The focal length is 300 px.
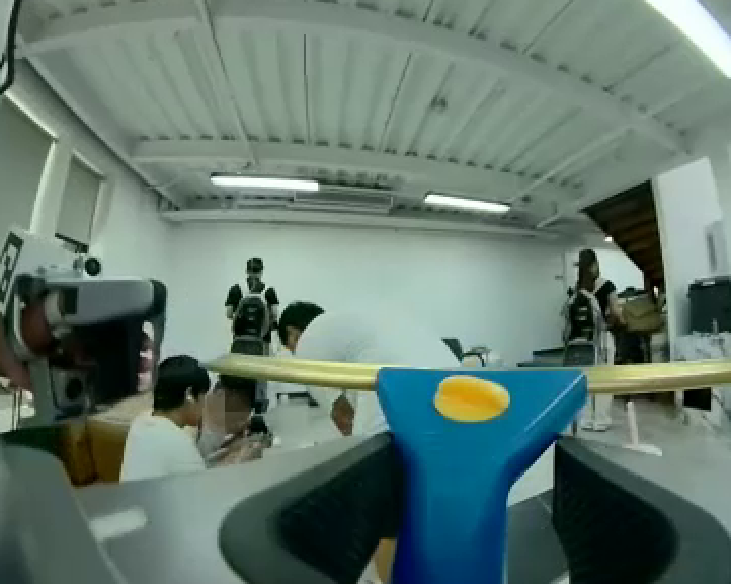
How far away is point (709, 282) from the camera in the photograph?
1707mm

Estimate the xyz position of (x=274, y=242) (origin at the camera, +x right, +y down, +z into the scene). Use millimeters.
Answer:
(-1402, -741, 4846)

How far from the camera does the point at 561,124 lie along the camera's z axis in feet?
7.60

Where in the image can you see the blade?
(659,370)

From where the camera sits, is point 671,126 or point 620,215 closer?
point 671,126

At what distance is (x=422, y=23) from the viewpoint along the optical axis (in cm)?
156.7

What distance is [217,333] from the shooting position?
470.2cm

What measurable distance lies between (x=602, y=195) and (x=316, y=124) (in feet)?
11.56

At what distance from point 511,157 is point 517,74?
161.8cm

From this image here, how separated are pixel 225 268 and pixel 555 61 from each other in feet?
15.87

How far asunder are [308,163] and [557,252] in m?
4.62

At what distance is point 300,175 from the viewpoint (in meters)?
4.07

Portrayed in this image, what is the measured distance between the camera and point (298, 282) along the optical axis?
481.4 cm

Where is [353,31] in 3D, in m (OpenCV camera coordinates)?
(-0.184, -1.525, 1.558)

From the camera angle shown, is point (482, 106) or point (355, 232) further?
point (355, 232)

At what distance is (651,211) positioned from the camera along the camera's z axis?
2941mm

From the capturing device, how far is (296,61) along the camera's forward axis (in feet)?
6.79

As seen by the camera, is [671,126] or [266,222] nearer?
[671,126]
